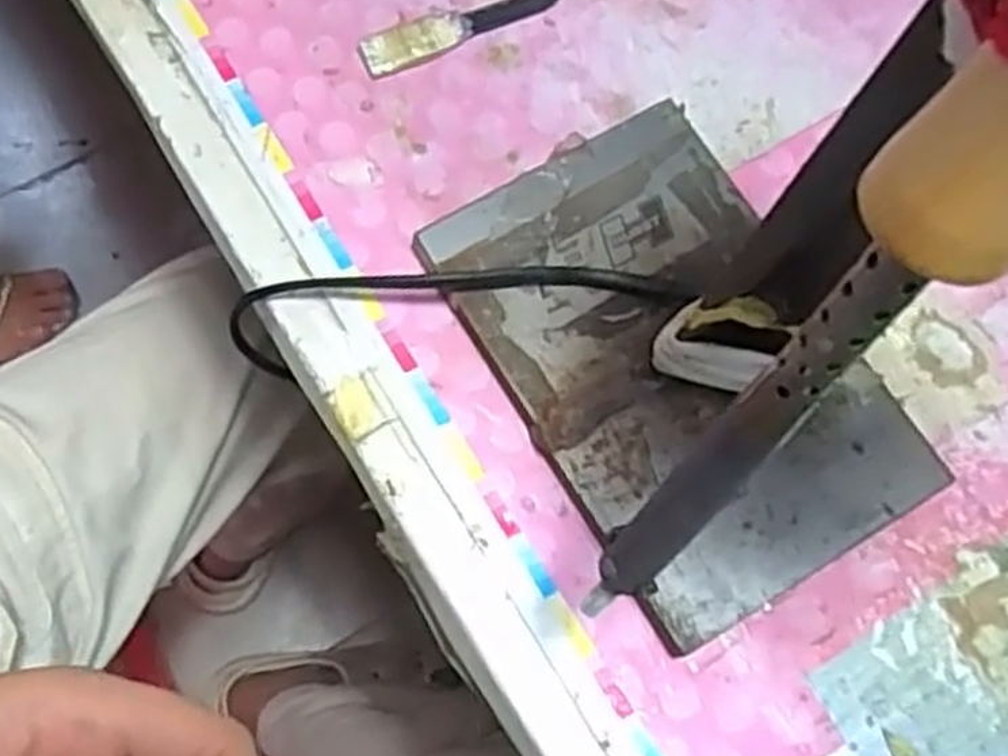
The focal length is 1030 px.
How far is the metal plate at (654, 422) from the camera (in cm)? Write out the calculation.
Opposite edges: (545, 162), (816, 577)
Physical size ≈ 15.4 cm
Apparent size = √((816 - 545)² + (577 - 162)²) = 496 px
Depth = focal length · physical size / apparent size = 1030 · 15.4 / 496 = 32.0 cm
